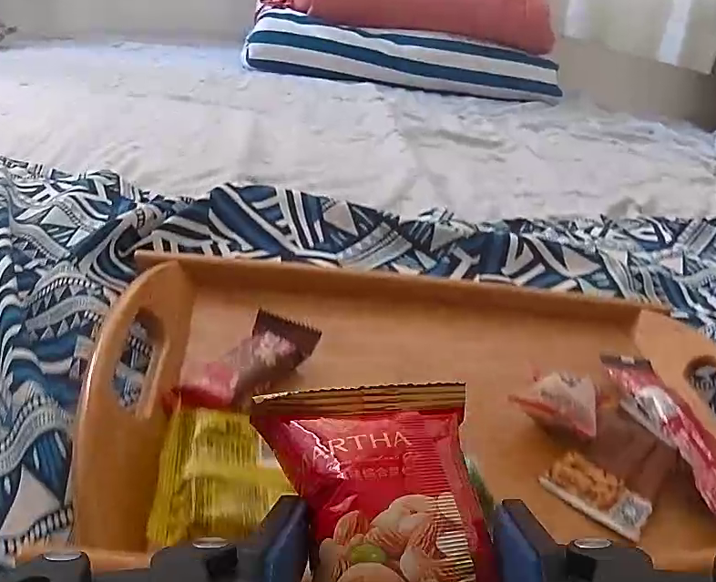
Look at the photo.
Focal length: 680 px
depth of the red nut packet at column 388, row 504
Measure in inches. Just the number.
5.5
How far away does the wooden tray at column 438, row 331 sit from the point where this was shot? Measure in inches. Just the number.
16.2
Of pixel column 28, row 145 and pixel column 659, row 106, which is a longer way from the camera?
pixel column 659, row 106
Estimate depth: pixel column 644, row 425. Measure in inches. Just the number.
12.3
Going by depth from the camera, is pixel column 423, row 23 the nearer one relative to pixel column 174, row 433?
no
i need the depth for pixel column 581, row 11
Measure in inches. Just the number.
61.5
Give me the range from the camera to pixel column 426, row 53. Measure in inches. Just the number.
49.2
